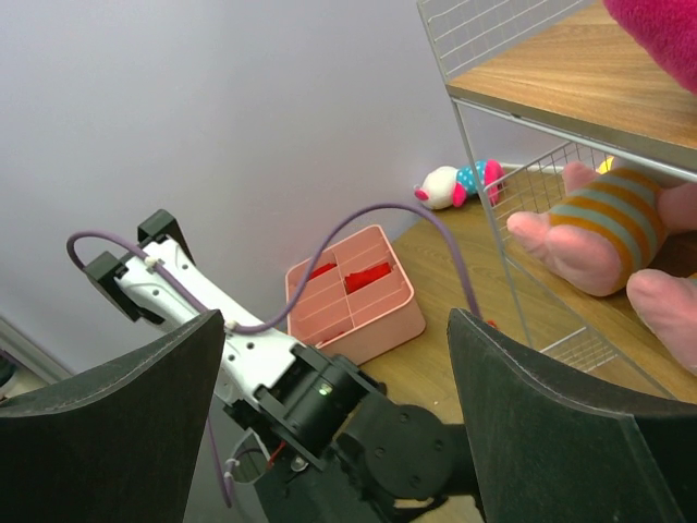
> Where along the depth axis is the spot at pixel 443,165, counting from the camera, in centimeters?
It's about 108.8 cm away.
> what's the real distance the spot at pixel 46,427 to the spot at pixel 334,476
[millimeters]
Looks like 602 mm.
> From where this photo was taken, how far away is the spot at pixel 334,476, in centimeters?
It's roughly 59.8 cm from the lens.
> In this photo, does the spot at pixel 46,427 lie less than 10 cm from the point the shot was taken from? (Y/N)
Y.
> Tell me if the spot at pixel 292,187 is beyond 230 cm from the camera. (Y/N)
N.
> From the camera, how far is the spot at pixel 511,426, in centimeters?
Somewhere near 9.1 cm.
